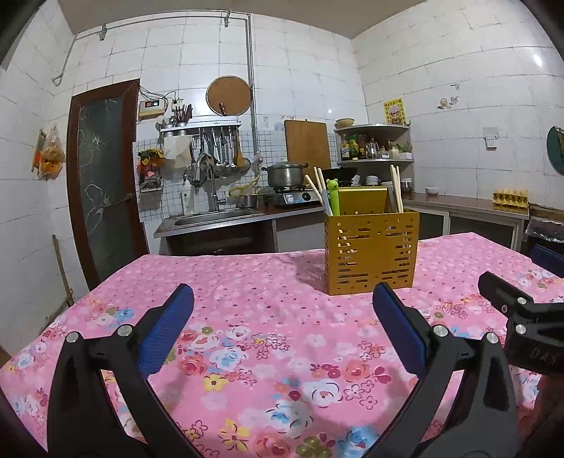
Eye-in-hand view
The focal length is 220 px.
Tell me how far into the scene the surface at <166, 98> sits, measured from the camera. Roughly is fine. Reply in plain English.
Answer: The surface at <166, 98> appears at a camera distance of 1.25 meters.
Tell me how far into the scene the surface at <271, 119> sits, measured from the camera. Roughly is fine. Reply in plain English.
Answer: The surface at <271, 119> appears at a camera distance of 1.66 meters.
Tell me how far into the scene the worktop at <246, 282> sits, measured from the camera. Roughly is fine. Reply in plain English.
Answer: The worktop at <246, 282> appears at a camera distance of 0.39 meters.
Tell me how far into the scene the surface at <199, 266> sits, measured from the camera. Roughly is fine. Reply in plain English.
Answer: The surface at <199, 266> appears at a camera distance of 0.48 meters.
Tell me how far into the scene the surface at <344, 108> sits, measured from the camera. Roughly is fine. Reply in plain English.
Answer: The surface at <344, 108> appears at a camera distance of 1.97 meters.
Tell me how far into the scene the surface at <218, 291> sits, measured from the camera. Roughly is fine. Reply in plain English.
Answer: The surface at <218, 291> appears at a camera distance of 0.36 meters.
